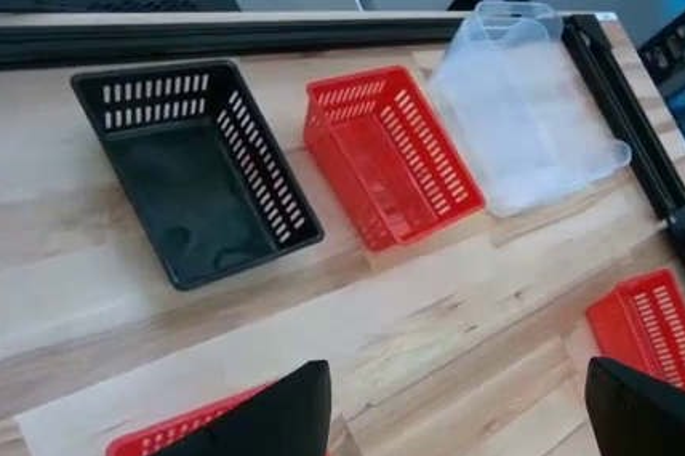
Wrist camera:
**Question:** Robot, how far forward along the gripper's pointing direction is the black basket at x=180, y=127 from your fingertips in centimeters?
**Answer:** 33.0 cm

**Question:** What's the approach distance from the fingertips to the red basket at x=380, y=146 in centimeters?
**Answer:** 42.9 cm

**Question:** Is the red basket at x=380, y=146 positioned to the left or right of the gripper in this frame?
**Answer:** Left

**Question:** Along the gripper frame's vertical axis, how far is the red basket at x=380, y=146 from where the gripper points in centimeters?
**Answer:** Up by 1.8 cm

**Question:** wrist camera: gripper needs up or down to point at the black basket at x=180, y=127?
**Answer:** Up

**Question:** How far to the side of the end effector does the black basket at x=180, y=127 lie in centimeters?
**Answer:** Left by 19.4 cm

